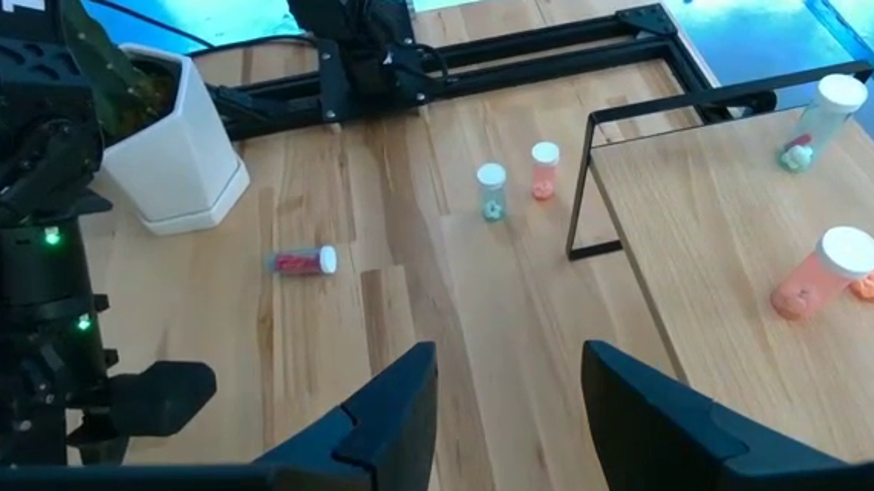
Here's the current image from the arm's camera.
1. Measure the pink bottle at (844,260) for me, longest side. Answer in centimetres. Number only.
6.4
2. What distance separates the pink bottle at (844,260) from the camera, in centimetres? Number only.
23.9
